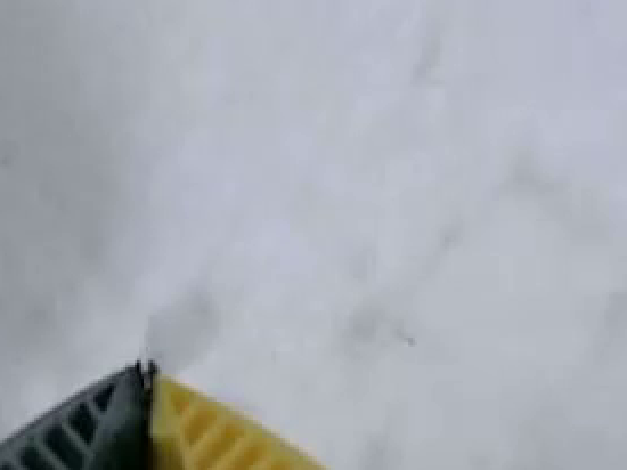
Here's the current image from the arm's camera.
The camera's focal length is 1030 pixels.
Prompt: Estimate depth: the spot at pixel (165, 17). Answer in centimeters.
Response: 14 cm

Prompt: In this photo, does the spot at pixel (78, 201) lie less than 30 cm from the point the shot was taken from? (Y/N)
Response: Y

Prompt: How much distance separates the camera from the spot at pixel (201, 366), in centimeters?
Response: 14 cm

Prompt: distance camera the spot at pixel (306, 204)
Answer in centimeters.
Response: 14 cm

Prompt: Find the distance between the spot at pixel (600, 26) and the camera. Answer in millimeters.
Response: 149 mm

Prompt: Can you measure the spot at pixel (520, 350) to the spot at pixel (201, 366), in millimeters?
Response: 46 mm

